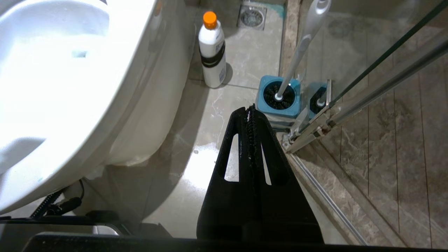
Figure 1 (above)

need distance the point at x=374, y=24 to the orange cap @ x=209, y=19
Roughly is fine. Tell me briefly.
The distance is about 30 cm.

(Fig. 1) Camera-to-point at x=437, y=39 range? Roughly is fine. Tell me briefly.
Roughly 16 cm.

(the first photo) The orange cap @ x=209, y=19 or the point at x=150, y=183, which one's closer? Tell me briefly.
Going with the orange cap @ x=209, y=19.

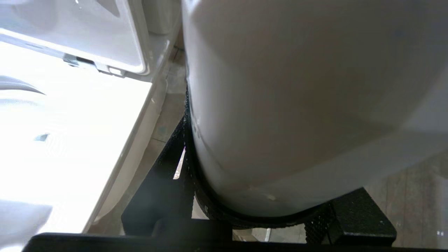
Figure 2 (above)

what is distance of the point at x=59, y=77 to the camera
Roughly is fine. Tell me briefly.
Approximately 36 cm.

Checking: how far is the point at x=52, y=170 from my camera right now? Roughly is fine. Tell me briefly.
43 cm.

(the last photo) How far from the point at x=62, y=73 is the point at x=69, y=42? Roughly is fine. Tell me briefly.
Roughly 6 cm in a straight line.

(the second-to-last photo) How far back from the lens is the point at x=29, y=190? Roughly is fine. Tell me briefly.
It's roughly 23 cm from the lens.

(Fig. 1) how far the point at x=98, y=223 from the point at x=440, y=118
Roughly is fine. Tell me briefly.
The distance is about 85 cm.

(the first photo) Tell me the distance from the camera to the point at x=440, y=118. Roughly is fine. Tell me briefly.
Estimated at 60 cm.

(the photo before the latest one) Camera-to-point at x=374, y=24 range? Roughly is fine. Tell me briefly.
Estimated at 24 cm.

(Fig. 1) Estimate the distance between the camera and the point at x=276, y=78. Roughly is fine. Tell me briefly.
It's 51 cm away.

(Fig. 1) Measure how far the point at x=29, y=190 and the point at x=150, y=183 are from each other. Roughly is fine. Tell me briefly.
~37 cm

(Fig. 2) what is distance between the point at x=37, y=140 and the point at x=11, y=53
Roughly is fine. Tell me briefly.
Best guess: 18 cm.

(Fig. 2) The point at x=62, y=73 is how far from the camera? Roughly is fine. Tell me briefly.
Close to 37 cm.

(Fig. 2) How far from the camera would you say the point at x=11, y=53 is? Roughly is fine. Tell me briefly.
About 35 cm from the camera.

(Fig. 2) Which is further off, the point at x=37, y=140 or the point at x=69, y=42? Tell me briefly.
the point at x=37, y=140

